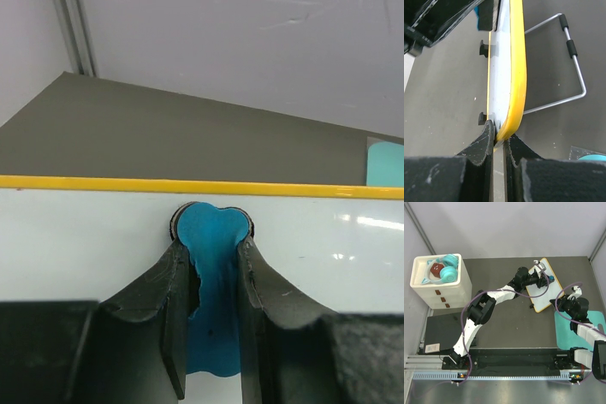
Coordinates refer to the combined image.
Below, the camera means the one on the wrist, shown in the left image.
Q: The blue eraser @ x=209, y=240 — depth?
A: approx. 13 centimetres
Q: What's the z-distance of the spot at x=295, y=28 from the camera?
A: approx. 44 centimetres
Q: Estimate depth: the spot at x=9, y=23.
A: approx. 43 centimetres
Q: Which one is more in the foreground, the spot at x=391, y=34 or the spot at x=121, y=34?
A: the spot at x=391, y=34
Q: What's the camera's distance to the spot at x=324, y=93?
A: approx. 49 centimetres
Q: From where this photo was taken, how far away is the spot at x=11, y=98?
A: approx. 46 centimetres
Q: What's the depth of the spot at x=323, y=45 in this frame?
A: approx. 44 centimetres
